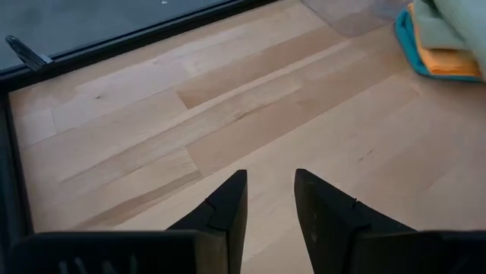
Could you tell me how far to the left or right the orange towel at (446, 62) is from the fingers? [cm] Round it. right 27
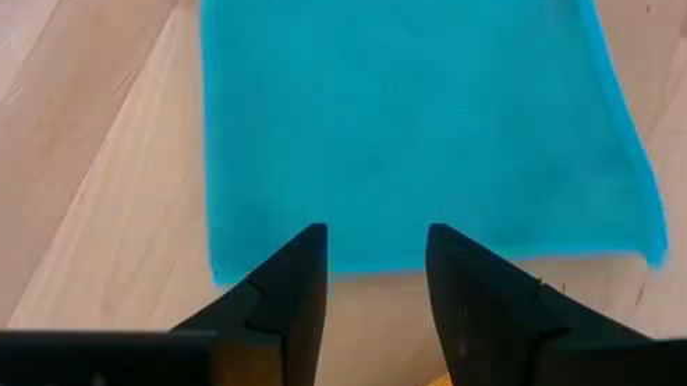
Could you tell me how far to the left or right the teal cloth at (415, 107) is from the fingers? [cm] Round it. right 2
